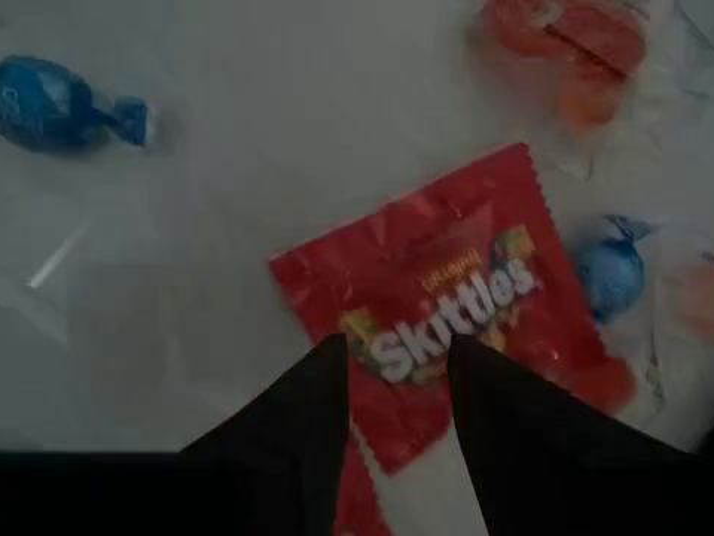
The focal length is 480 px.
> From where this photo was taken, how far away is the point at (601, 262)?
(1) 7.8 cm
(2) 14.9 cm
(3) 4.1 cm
(2)
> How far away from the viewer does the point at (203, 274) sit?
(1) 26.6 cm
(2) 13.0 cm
(2)
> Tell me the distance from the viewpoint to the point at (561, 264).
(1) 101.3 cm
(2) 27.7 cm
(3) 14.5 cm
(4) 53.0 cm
(3)
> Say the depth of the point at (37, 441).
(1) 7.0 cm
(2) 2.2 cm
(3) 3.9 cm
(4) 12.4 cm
(4)
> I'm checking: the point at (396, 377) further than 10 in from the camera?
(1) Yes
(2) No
(2)
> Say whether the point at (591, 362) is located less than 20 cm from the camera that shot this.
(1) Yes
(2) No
(1)
